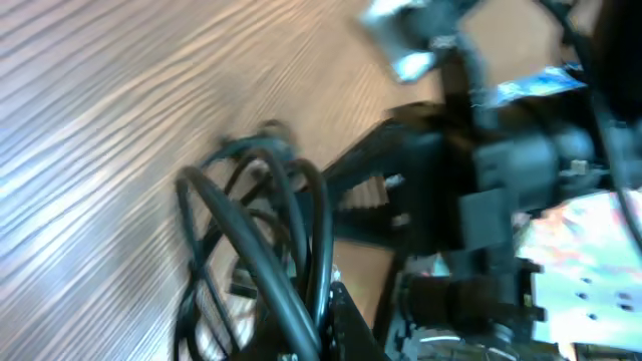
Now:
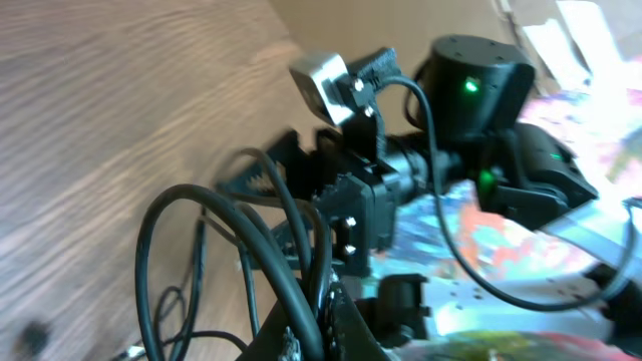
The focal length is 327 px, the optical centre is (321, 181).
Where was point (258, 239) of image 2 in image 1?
on the gripper
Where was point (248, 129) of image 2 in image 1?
[301, 52]
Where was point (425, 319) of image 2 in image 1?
[535, 323]
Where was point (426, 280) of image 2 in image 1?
[540, 270]
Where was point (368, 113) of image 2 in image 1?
moved
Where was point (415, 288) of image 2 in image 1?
[521, 279]
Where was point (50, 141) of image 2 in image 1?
[16, 65]
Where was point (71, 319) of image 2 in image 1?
[63, 318]
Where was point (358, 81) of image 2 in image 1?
moved
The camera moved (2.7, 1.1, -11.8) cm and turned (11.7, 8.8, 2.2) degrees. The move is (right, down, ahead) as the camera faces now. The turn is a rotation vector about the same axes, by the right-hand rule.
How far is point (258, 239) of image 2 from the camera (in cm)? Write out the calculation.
In image 1: it moves with the camera, so can't triangulate
Depth ≈ 7.8 cm
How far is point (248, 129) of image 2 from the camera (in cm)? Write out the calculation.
In image 1: (301, 52)
Lens distortion: small
With the camera's turn undone = (301, 52) rotated by (-11.7, -8.8, -2.2) degrees = (249, 124)
Disparity in y = 124 − 129 = -5 px, too small to triangulate
Depth ≈ 54.5 cm
